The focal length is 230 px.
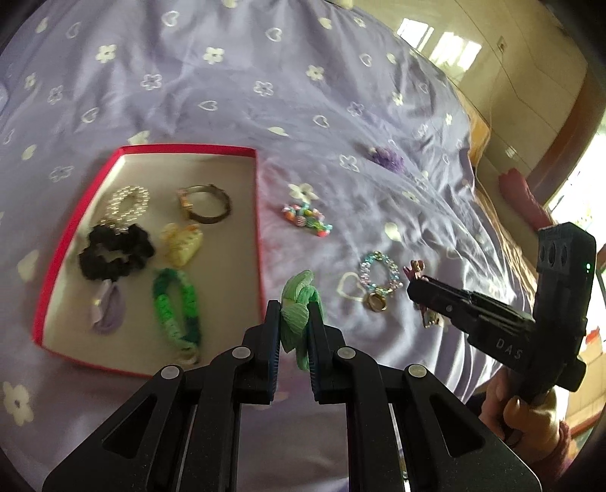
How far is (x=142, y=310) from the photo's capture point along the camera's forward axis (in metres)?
0.166

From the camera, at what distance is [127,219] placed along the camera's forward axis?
206 millimetres

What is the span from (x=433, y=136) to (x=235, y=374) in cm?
81.6

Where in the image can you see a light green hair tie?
(299, 302)

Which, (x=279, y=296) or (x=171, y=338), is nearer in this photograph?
(x=171, y=338)

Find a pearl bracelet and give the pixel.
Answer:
[126, 202]

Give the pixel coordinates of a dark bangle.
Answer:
(206, 202)

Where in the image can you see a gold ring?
(375, 301)

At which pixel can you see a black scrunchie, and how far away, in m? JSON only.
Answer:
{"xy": [113, 251], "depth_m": 0.183}

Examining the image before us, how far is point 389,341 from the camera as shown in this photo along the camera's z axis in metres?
0.205

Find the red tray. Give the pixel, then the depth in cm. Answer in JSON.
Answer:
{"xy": [230, 265], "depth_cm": 21.6}

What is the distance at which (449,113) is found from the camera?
0.557 m

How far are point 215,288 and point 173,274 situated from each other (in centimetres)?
4.0

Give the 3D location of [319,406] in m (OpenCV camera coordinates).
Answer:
(0.019, 0.108, 0.134)

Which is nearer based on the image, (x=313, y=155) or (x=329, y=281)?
(x=329, y=281)

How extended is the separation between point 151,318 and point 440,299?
0.228 m

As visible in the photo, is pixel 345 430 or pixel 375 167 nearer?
pixel 345 430

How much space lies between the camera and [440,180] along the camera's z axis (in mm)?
627

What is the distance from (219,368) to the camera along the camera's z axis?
0.069 metres

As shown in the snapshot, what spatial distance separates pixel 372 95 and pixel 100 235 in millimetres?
633

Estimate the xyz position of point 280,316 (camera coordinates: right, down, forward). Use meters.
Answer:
(-0.006, 0.032, 0.107)

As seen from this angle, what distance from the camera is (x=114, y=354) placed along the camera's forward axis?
135 millimetres

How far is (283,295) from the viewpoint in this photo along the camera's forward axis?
119 millimetres
